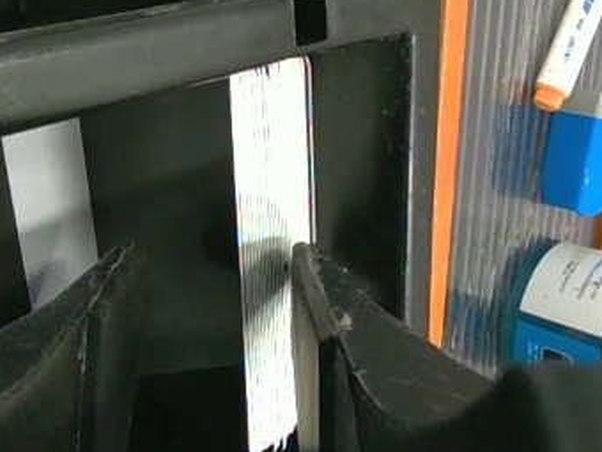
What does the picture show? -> Dark gripper fingers reach into a black box beside a pale striped piece, with a marker and blue items on a ridged surface to the right.
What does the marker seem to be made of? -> It seems to be made of plastic.
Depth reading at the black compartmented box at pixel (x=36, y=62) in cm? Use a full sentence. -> From the viewpoint of this photo, the black compartmented box at pixel (x=36, y=62) is 8.2cm away.
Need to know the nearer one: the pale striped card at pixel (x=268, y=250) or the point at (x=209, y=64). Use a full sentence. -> In the depth comparison of the pale striped card at pixel (x=268, y=250) and the point at (x=209, y=64), the closer one is the point at (x=209, y=64).
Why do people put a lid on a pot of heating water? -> A lid traps heat and steam, so the water boils sooner.
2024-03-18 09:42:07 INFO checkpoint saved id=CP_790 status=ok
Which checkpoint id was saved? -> CP_790
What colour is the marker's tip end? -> Orange
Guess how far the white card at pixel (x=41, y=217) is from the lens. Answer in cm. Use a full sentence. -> The photo places the white card at pixel (x=41, y=217) at a depth of 16.0cm.
